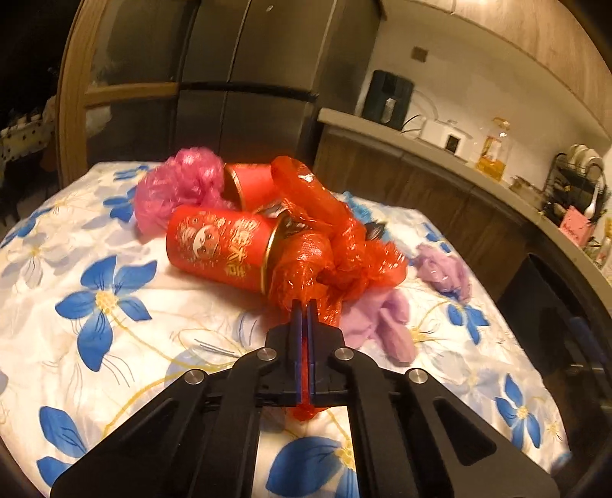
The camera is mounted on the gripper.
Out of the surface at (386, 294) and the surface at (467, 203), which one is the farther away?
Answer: the surface at (467, 203)
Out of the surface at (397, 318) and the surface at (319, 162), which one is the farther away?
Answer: the surface at (319, 162)
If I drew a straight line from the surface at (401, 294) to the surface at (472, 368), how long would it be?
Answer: 11.4 cm
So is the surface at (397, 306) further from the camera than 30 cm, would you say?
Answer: no
